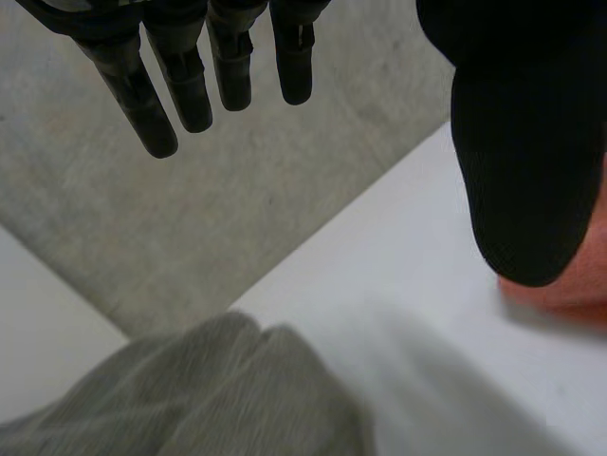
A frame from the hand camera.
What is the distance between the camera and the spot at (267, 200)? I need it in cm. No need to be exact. 67
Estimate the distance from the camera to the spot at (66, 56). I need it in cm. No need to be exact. 57
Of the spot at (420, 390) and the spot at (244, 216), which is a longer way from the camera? spot at (244, 216)
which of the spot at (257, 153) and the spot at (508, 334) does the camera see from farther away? spot at (257, 153)
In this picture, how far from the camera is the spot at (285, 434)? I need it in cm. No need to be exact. 23
